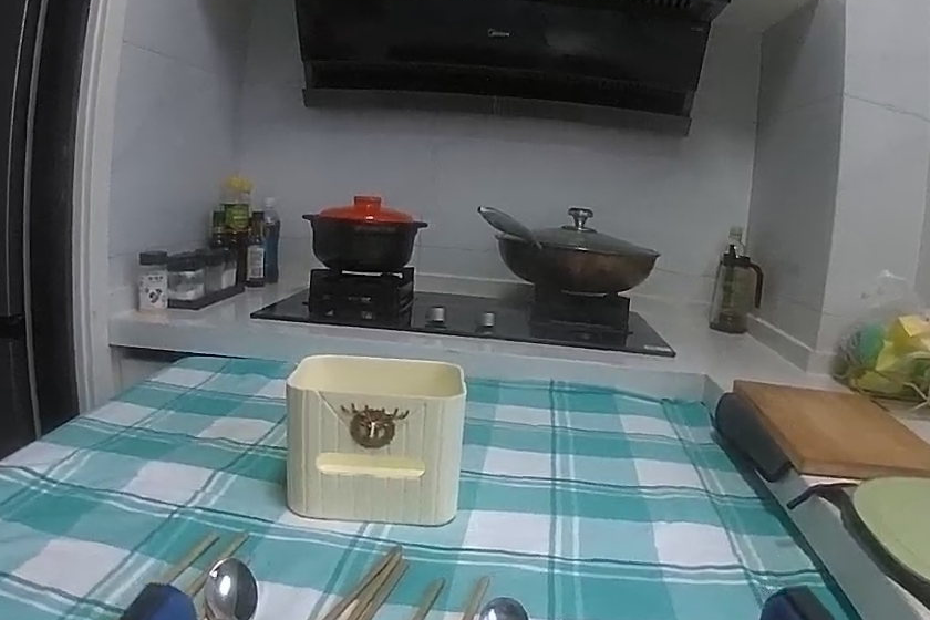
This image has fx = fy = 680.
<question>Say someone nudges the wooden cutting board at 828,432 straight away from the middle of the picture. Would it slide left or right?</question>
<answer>Right</answer>
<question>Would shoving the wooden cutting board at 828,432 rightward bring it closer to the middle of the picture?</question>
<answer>No</answer>
